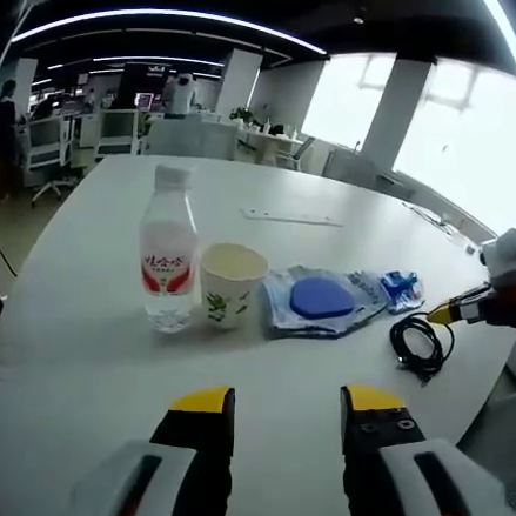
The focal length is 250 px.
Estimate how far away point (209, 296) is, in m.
0.249
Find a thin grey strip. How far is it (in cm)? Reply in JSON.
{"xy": [287, 219], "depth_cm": 59.9}
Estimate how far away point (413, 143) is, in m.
2.480
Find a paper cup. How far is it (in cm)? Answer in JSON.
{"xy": [230, 286], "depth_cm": 23.5}
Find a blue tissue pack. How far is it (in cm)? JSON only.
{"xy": [399, 286], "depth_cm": 43.9}
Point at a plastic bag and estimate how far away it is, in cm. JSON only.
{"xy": [369, 294], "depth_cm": 39.5}
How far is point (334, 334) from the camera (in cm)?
31.9
